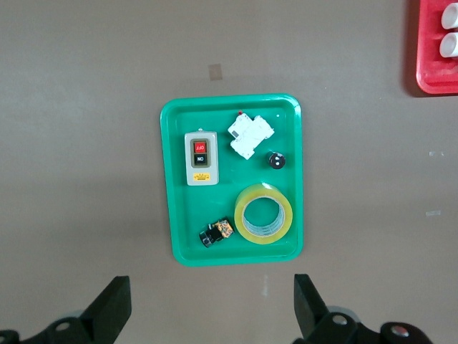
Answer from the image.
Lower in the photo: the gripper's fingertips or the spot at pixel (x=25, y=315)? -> the spot at pixel (x=25, y=315)
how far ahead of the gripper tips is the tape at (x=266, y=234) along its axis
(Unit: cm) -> 37.2 centimetres
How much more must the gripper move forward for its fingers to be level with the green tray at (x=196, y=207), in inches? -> 16.0 inches
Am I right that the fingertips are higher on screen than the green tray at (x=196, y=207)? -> no
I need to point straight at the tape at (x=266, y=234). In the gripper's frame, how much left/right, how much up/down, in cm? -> 7.9 centimetres right, 8.7 centimetres down
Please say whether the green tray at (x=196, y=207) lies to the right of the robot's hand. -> no
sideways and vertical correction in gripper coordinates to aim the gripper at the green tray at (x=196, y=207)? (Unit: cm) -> 6.2 centimetres left, 4.0 centimetres down
